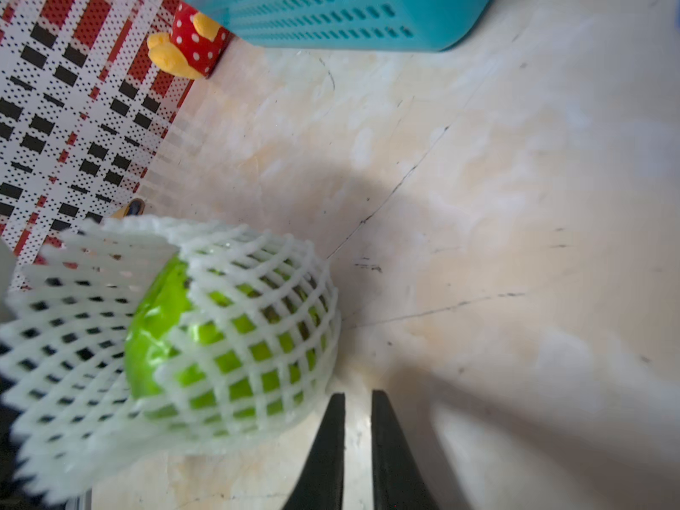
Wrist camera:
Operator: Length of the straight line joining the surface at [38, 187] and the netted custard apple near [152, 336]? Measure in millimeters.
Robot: Around 597mm.
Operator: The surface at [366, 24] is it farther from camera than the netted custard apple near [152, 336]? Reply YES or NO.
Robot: YES
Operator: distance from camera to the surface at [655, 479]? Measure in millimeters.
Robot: Maybe 61mm.
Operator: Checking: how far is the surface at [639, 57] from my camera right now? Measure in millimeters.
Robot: Around 83mm.
